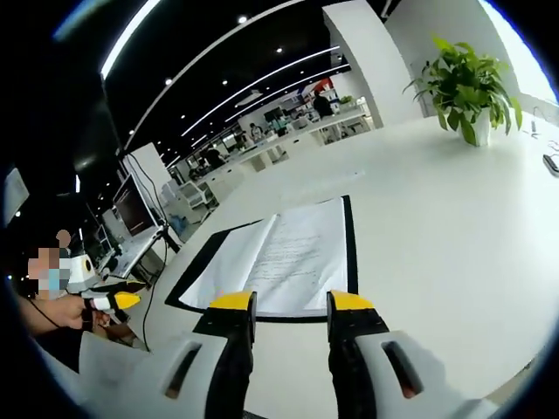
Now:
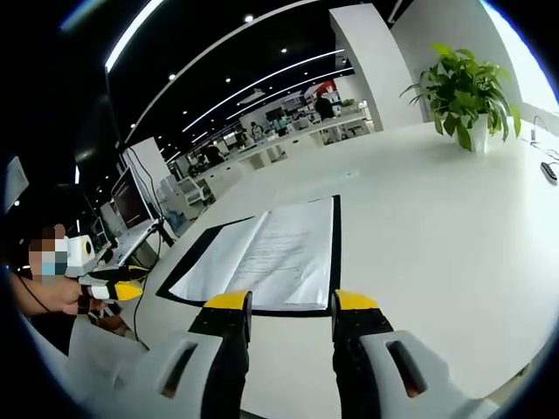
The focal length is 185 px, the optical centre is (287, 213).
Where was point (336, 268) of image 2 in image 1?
[352, 271]
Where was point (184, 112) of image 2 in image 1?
[182, 116]
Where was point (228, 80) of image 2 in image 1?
[225, 83]
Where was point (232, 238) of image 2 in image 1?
[242, 243]
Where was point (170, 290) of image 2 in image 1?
[180, 298]
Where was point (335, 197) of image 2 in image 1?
[345, 198]
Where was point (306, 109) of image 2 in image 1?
[304, 108]
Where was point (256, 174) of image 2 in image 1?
[259, 175]
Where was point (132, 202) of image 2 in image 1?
[135, 209]
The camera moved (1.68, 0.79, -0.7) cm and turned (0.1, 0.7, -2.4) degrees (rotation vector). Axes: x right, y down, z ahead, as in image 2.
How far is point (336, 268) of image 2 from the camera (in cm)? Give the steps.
In image 1: (352, 271)
Lens distortion: too large to triangulate
Depth: about 26.2 cm
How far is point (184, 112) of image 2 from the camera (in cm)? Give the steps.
In image 1: (182, 116)
Lens distortion: too large to triangulate
Depth: about 389.9 cm
